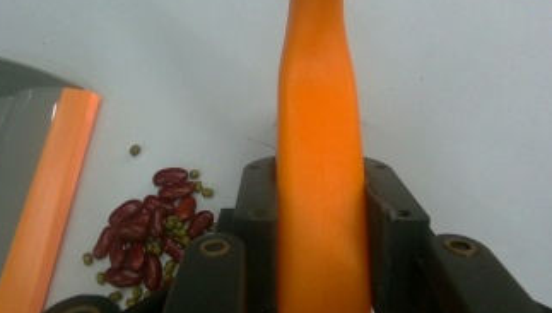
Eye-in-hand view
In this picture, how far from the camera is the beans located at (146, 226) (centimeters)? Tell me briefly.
In this image, the depth of the beans located at (146, 226) is roughly 16.1 centimeters.
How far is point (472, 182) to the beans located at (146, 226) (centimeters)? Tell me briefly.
Straight-line distance, point (472, 182) to the beans located at (146, 226): 15.0 centimeters.
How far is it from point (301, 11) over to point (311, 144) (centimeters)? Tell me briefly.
The distance separating point (301, 11) and point (311, 144) is roughly 4.2 centimeters.
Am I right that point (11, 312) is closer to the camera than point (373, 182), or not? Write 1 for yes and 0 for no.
0
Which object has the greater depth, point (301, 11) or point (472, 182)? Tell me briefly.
Ranking point (301, 11) and point (472, 182) by depth, the farther comes out as point (472, 182).
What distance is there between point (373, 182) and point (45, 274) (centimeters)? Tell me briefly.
Point (45, 274) lies at a distance from point (373, 182) of about 14.3 centimeters.
